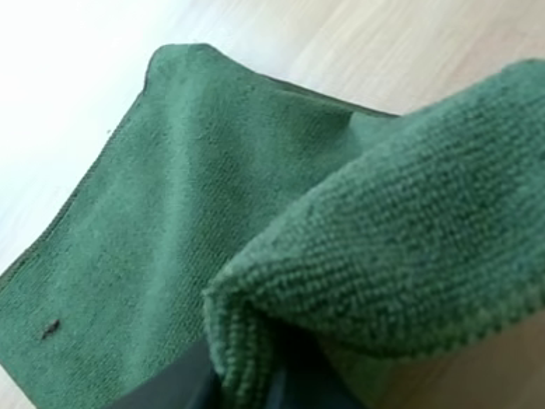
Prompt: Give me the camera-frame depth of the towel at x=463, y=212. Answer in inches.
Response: Roughly 3.3 inches from the viewpoint.

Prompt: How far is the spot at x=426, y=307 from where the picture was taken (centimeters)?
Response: Somewhere near 8.1 centimeters.

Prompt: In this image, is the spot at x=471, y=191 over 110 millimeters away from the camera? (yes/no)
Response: no

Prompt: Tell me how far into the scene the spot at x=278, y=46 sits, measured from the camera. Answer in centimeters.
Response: Maybe 30.6 centimeters.

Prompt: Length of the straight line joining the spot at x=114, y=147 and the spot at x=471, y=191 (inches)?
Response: The distance is about 10.6 inches.

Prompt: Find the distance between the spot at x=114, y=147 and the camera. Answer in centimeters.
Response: Looks like 32.1 centimeters.

